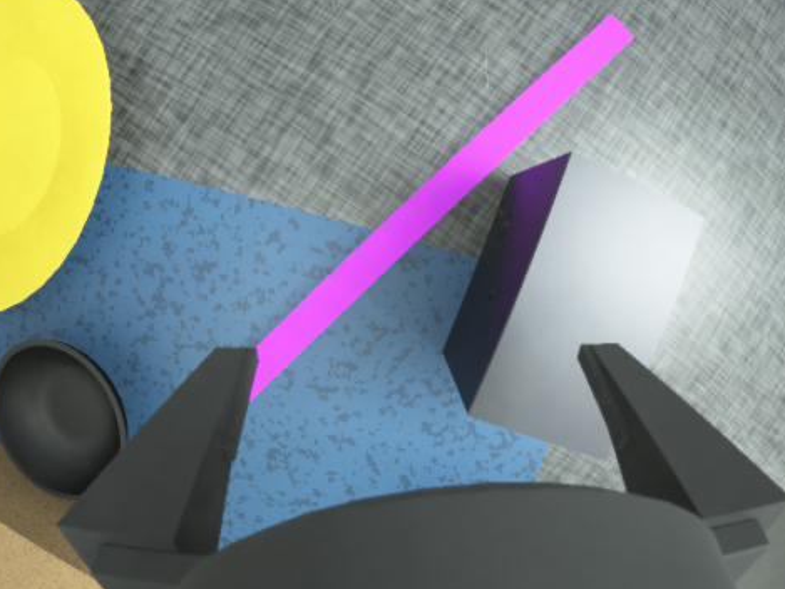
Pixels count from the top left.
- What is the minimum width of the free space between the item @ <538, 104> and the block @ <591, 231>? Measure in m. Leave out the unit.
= 0.007
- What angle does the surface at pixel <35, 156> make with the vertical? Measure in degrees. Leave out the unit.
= 90
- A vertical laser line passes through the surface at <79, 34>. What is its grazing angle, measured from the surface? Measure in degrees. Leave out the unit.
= 66
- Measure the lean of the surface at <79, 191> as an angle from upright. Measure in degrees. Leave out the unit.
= 66
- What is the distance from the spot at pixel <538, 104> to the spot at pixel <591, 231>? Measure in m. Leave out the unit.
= 0.092
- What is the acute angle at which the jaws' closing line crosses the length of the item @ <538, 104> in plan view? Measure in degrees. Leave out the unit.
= 44
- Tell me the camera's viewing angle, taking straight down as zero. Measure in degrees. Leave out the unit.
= 7
